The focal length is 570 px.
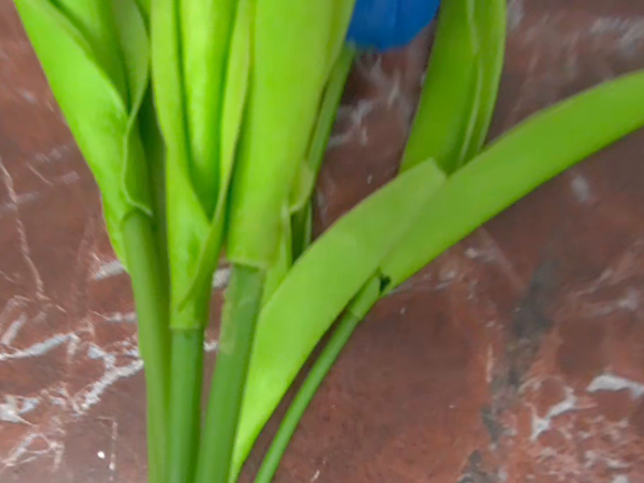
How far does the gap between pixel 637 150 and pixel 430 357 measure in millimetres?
79

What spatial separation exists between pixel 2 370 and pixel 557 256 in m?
0.180

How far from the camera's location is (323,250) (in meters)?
0.161

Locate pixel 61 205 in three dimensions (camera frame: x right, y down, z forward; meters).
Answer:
(-0.089, -0.012, 0.185)

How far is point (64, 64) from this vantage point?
3.11 inches

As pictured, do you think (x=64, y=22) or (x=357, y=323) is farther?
(x=357, y=323)

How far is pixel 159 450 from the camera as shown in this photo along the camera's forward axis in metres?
0.075

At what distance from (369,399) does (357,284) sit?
4.1 centimetres

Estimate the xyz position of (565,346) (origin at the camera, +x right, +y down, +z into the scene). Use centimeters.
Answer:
(6.8, 3.0, 19.1)

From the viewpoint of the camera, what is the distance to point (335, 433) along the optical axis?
0.183m

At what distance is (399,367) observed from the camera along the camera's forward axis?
187 mm

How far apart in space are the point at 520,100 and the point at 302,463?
0.122 m

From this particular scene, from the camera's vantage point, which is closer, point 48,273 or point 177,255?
point 177,255

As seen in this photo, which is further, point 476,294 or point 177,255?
point 476,294

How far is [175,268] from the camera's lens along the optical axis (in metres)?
0.078

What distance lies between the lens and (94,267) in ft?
0.602

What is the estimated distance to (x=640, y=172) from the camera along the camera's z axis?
0.197 metres

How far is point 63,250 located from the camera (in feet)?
0.602

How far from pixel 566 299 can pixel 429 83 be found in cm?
7.2

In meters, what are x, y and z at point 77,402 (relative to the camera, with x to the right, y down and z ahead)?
(-0.082, 0.051, 0.178)
